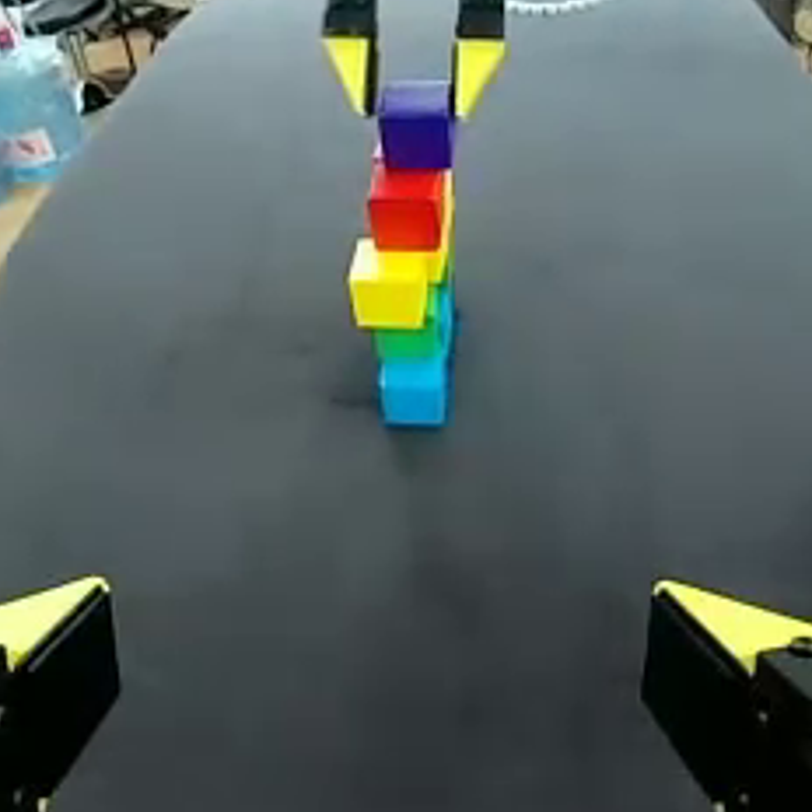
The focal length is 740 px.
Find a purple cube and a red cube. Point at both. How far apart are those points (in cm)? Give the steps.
Purple cube: at (418, 106), depth ≈ 31.3 cm
Red cube: at (407, 194), depth ≈ 32.6 cm
Gap across the image ≈ 3.7 cm
Depth gap = 32.6 − 31.3 = 1.3 cm
Distance = √(gap across the image² + depth gap²) = √(3.7² + 1.3²) = 3.9 cm
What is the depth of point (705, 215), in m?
0.464
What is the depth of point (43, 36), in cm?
208.7
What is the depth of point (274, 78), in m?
0.681
